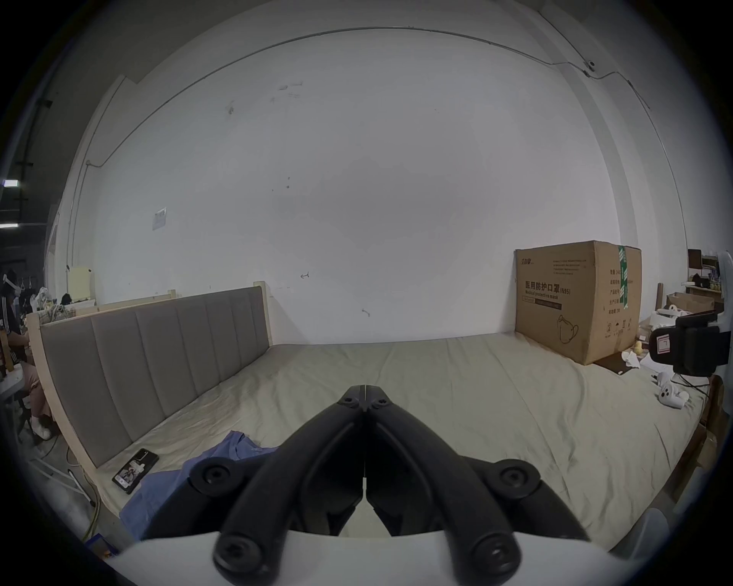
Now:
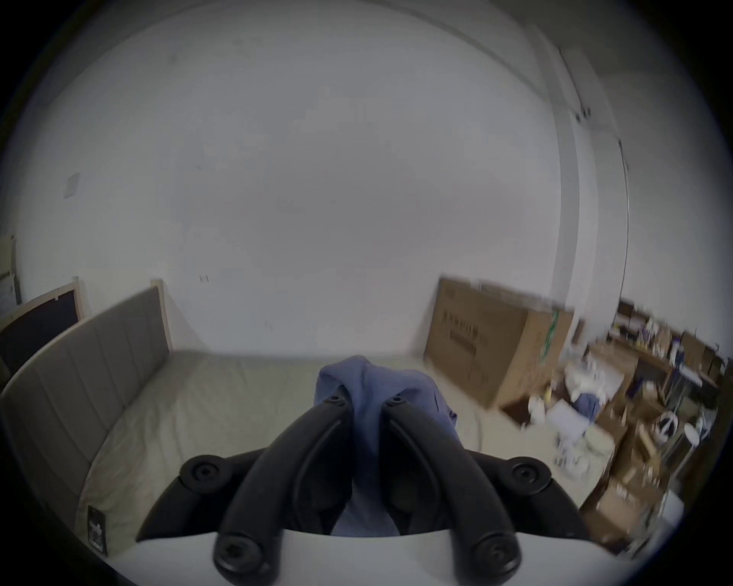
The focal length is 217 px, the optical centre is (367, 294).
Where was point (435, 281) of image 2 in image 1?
[511, 257]
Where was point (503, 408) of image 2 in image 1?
[597, 361]
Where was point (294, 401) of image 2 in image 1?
[394, 366]
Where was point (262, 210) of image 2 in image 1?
[350, 214]
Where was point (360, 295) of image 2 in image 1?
[446, 276]
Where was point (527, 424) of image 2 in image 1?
[623, 371]
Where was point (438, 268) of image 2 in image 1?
[511, 243]
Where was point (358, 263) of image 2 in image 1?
[439, 247]
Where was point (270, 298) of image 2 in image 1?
[365, 287]
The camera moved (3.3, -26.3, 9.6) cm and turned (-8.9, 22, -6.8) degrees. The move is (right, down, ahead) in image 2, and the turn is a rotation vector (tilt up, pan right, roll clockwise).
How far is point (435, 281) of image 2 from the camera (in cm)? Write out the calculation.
In image 1: (511, 257)
Lens distortion: too large to triangulate
Estimated depth: about 121.5 cm
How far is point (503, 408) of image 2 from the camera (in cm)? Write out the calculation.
In image 1: (597, 361)
Lens distortion: too large to triangulate
Estimated depth: about 77.9 cm
